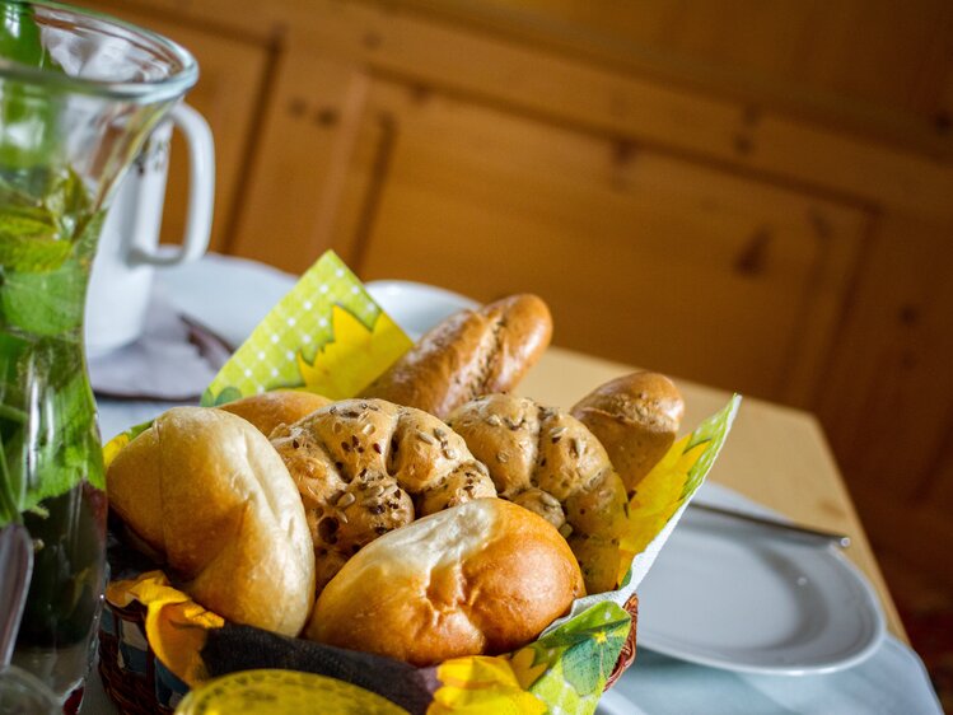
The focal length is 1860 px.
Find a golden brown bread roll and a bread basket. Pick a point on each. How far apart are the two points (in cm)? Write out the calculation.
Golden brown bread roll: pixel (452, 585), depth ≈ 70.5 cm
Bread basket: pixel (461, 681), depth ≈ 69.2 cm
Gap across the image ≈ 3.4 cm
Depth gap = 70.5 - 69.2 = 1.3 cm
Total distance = sqrt(gap across the image^2 + depth gap^2) = sqrt(3.4^2 + 1.3^2) = 3.6 cm
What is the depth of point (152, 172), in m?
1.045
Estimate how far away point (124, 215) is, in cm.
105.2
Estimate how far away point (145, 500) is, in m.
0.716
